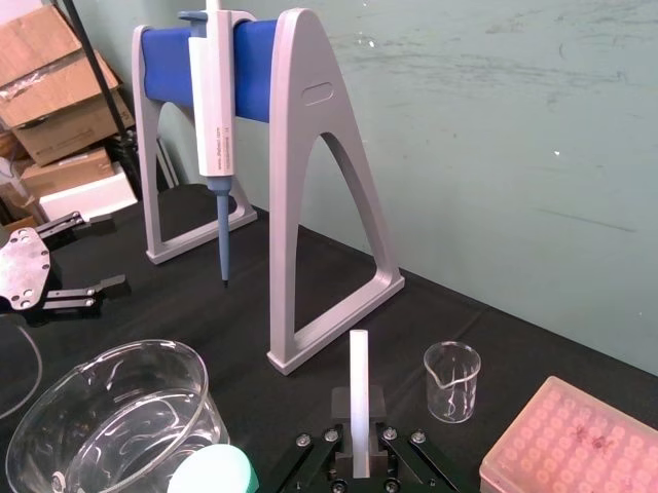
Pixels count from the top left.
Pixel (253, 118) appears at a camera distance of 31.6 centimetres.
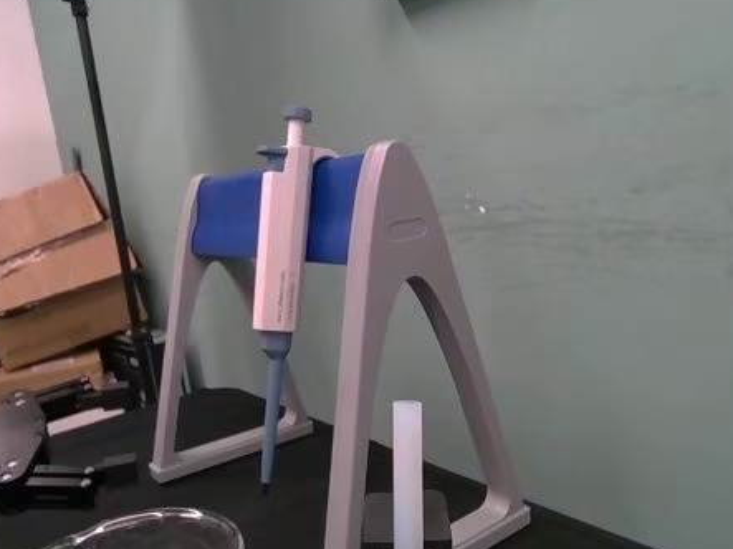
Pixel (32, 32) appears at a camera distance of 238.8 centimetres.
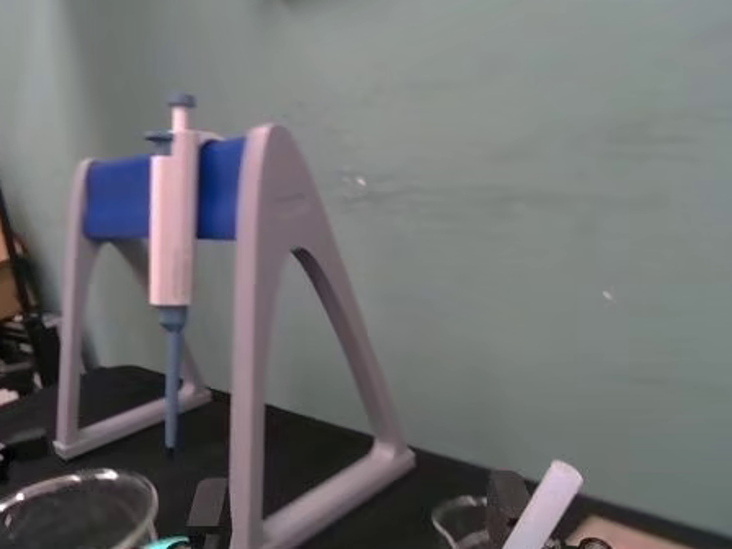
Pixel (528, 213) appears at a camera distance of 71.2 centimetres.
